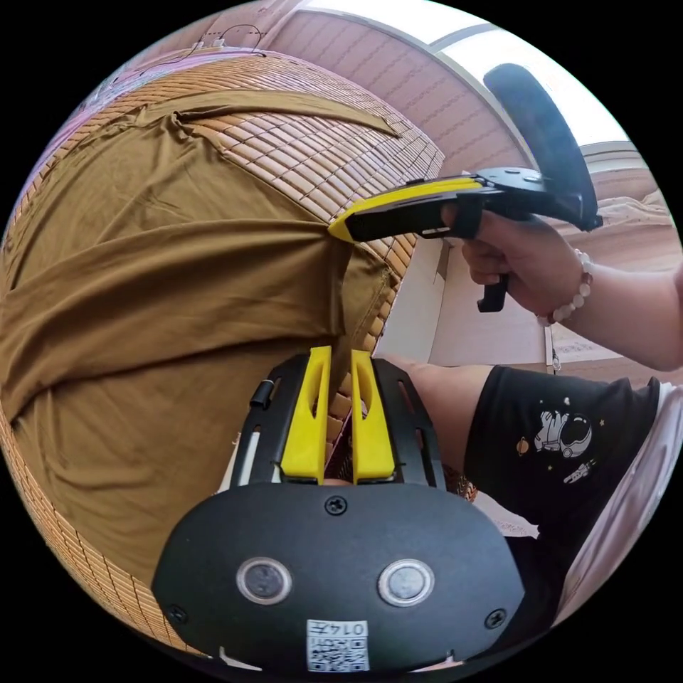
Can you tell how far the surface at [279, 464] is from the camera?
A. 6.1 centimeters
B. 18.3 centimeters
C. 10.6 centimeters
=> A. 6.1 centimeters
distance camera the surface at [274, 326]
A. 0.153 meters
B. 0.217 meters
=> A. 0.153 meters
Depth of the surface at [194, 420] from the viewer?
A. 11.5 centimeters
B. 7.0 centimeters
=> A. 11.5 centimeters
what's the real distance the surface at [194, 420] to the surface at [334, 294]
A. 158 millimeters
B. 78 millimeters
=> A. 158 millimeters
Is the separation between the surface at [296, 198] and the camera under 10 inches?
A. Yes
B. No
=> A. Yes
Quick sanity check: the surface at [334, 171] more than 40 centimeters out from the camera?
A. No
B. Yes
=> A. No
